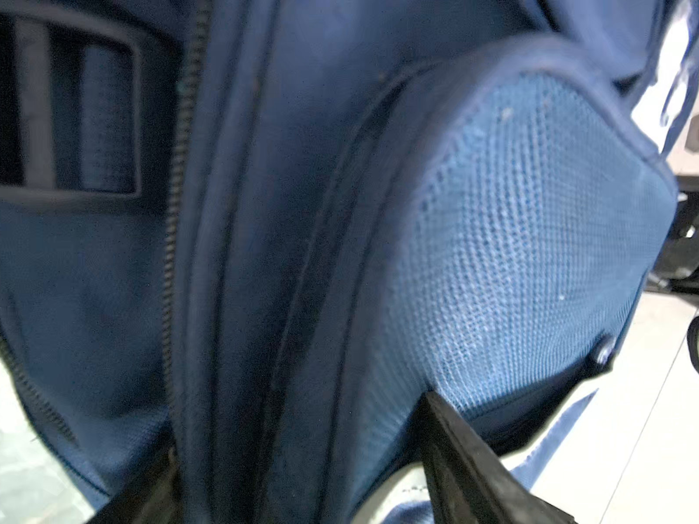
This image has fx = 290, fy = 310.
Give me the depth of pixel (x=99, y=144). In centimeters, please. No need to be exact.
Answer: 6 cm.
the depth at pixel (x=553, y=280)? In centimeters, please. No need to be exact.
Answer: 10 cm.
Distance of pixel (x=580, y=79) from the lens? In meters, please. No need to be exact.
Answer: 0.07 m.
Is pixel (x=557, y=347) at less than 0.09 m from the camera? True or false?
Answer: False.
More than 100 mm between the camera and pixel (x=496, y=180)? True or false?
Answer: False.
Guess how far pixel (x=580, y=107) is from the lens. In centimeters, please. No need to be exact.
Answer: 7 cm.
